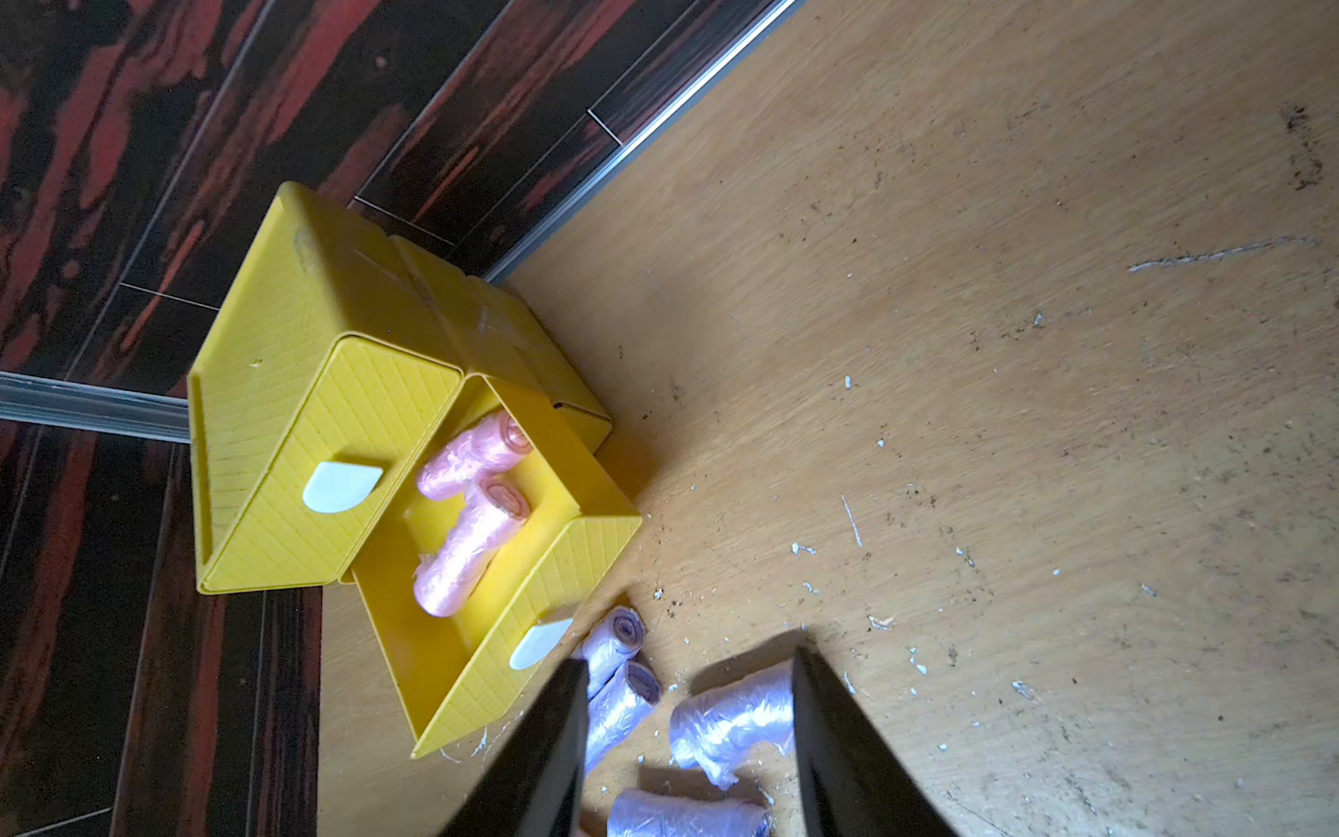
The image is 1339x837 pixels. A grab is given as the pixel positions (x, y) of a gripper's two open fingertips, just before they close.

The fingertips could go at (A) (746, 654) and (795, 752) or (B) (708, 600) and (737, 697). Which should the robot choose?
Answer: A

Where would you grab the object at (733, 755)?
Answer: [[724, 663], [762, 778]]

